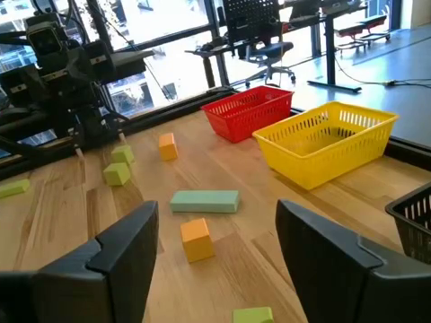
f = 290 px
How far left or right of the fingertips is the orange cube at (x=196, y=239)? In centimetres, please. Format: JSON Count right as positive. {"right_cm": -0.8}
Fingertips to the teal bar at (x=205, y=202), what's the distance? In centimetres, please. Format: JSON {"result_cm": 26.3}
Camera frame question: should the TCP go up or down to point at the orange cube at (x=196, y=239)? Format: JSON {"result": "down"}
